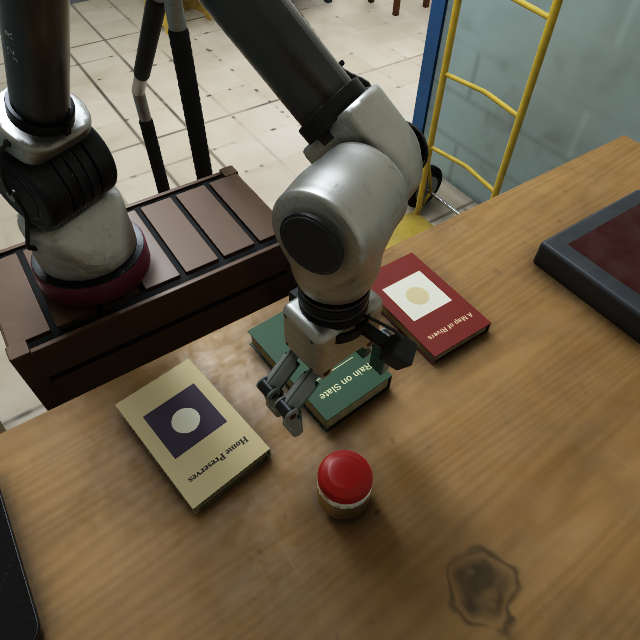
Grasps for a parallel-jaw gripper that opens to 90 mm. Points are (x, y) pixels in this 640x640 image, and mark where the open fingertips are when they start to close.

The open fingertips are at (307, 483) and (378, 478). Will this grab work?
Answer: Yes

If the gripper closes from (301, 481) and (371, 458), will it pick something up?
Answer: Yes

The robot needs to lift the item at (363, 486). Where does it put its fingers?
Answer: [[307, 479], [380, 490]]

